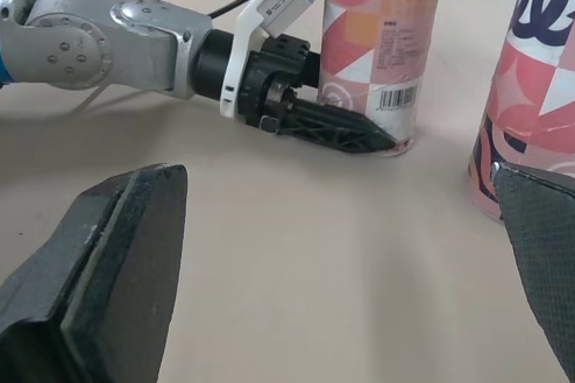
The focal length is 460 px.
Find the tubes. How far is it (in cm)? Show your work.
Pixel: (382, 7)
Opposite edges: (324, 9), (432, 27)
Apparent size = sqrt((432 - 324)^2 + (27 - 9)^2) = 109 px
Physical size ≈ 6.2 cm
Depth = focal length * physical size / apparent size = 460 * 6.2 / 109 = 26.2 cm
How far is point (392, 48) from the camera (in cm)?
25.7
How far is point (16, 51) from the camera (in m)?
0.281
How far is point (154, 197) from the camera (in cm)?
7.8
